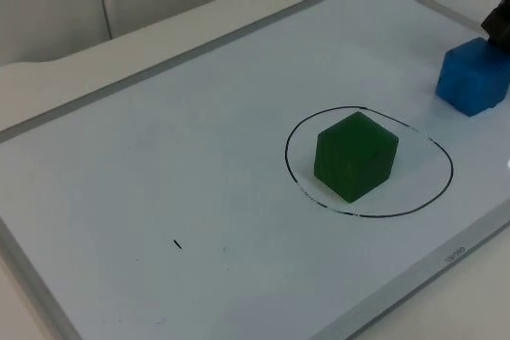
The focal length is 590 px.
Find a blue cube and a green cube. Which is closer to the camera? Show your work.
Blue cube: at (473, 78), depth ≈ 57.5 cm
Green cube: at (354, 155), depth ≈ 49.8 cm
Depths: 49.8 < 57.5
Answer: green cube
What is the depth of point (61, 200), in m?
0.542
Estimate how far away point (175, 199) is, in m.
0.538
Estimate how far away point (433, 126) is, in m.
0.595
